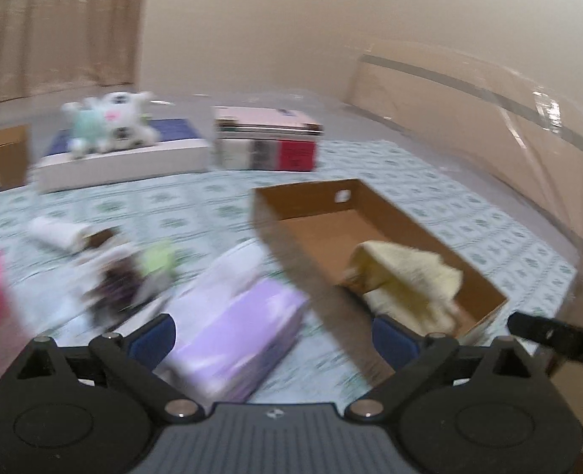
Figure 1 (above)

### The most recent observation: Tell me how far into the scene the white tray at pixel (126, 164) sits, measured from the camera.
536 millimetres.

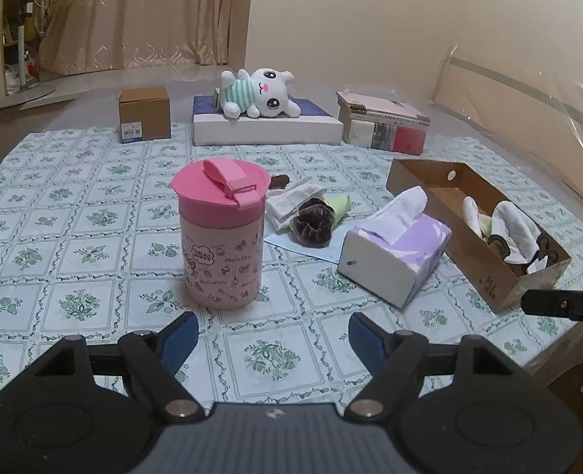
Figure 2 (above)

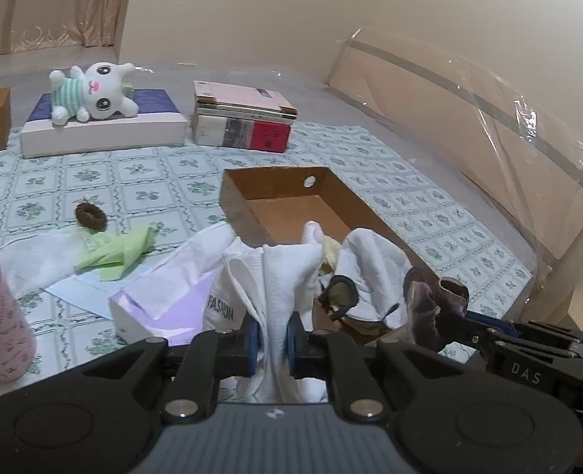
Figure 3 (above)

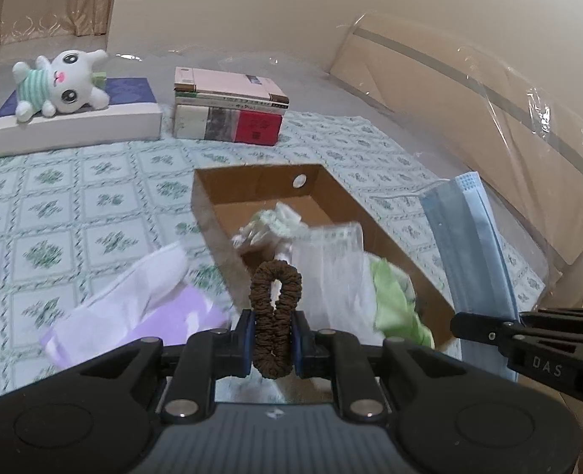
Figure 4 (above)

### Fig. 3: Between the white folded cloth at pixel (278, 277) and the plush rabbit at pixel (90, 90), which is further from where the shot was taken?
The plush rabbit.

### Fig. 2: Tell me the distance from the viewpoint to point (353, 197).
551 millimetres.

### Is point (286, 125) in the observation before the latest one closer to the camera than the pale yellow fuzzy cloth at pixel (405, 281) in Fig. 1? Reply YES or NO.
NO.

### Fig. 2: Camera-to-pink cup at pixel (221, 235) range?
269 millimetres.

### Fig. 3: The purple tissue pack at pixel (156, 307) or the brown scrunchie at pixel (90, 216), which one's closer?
The purple tissue pack.

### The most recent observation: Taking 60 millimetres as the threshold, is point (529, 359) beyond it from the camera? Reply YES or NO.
YES.

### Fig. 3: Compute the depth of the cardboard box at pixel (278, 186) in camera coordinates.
551 millimetres.

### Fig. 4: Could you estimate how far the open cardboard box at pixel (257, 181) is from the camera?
458 millimetres.

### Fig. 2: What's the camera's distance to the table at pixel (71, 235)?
366 millimetres.

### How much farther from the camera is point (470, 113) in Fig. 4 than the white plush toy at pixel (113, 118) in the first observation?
578 millimetres.

